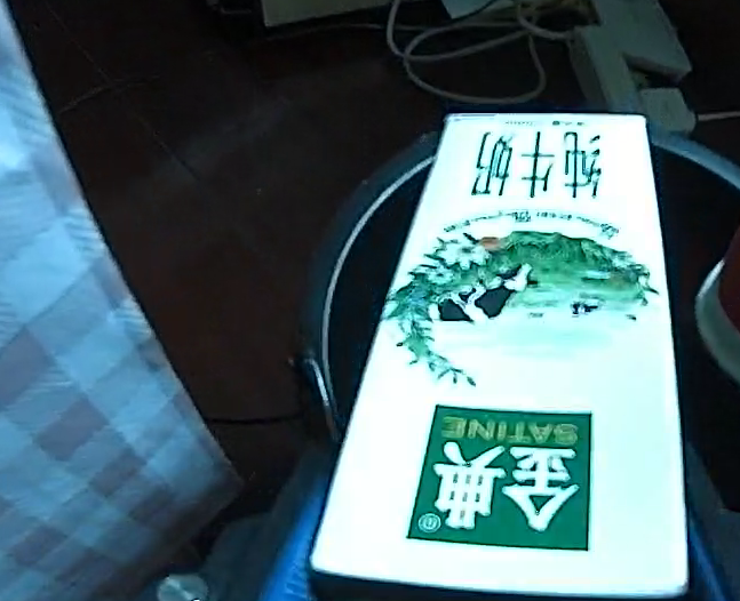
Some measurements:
the round black trash bin at (334, 279) vs the point at (550, 339) depth delta:
15 centimeters
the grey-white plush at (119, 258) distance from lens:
Not in frame
